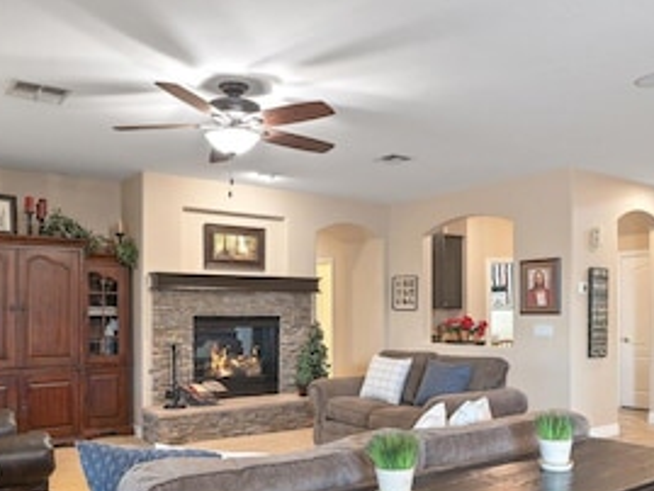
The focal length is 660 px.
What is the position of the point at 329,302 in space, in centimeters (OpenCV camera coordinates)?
(3, 89, 964)

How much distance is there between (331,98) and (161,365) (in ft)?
11.6

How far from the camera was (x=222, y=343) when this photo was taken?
23.7 feet

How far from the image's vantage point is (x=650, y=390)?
26.4 feet

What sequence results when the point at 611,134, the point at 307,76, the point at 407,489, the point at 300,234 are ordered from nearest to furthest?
the point at 407,489 < the point at 307,76 < the point at 611,134 < the point at 300,234

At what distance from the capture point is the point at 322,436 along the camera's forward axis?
20.3ft

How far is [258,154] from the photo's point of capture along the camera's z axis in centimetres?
596

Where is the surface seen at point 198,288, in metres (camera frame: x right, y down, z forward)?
(-1.34, 0.47, 6.78)

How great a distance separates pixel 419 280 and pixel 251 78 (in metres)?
4.73

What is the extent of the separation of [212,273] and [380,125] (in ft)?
9.22

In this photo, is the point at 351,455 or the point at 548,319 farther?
the point at 548,319

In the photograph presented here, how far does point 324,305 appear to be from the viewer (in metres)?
9.73

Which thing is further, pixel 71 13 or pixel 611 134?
pixel 611 134

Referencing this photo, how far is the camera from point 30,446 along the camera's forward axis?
123 inches

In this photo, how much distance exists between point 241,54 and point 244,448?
12.6 feet

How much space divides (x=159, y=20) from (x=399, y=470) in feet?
8.17

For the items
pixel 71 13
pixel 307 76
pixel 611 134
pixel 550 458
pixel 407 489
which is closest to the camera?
pixel 407 489

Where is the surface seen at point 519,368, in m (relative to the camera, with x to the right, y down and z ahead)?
(2.03, 1.33, 6.90)

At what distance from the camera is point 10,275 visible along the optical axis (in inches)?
231

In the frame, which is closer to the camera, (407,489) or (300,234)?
(407,489)

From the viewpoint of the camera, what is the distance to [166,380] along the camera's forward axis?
21.7ft

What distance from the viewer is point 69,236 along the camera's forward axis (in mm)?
6279

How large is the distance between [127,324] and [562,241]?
446cm
